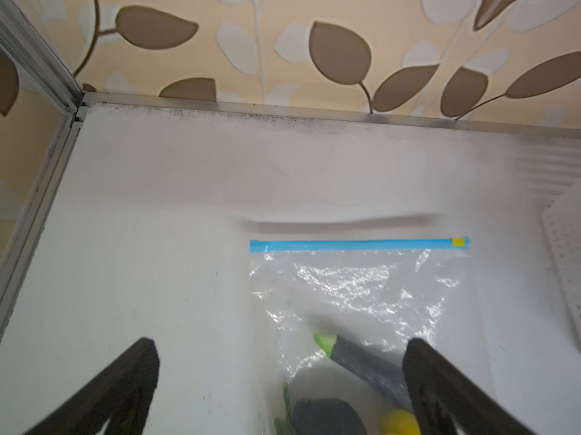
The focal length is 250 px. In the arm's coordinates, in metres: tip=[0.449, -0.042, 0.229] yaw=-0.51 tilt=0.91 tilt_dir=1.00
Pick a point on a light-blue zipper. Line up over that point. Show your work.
Light-blue zipper: pixel (354, 244)
Where the gripper would land: (262, 343)
Offset right in the picture: about 0.108 m
Offset up in the picture: about 0.100 m
Picture right, in the arm's axes = (cos(yaw), sin(yaw)) = (cos(-0.51), sin(-0.51)) = (0.873, -0.488)
Picture up, in the arm's axes = (-sin(yaw), cos(yaw)) = (0.488, 0.873)
Move = offset right * picture right + offset up * picture up = 0.108 * (0.873, -0.488) + 0.100 * (0.488, 0.873) = (0.143, 0.035) m
Target = tip + move = (0.449, -0.042) + (0.143, 0.035) = (0.592, -0.007) m
Distance to move = sqrt(0.143^2 + 0.035^2) = 0.147 m
Already lined up (within 0.02 m)? 0.147 >= 0.02, so no
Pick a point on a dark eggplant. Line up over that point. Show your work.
Dark eggplant: pixel (362, 361)
Where the gripper would land: (262, 343)
Offset right in the picture: about 0.109 m
Offset up in the picture: about -0.016 m
Picture right, in the arm's axes = (cos(yaw), sin(yaw)) = (cos(-0.51), sin(-0.51)) = (0.873, -0.488)
Picture up, in the arm's axes = (-sin(yaw), cos(yaw)) = (0.488, 0.873)
Move = offset right * picture right + offset up * picture up = 0.109 * (0.873, -0.488) + (-0.016) * (0.488, 0.873) = (0.087, -0.067) m
Target = tip + move = (0.449, -0.042) + (0.087, -0.067) = (0.536, -0.109) m
Distance to move = sqrt(0.087^2 + (-0.067)^2) = 0.110 m
Already lined up (within 0.02 m)? 0.110 >= 0.02, so no
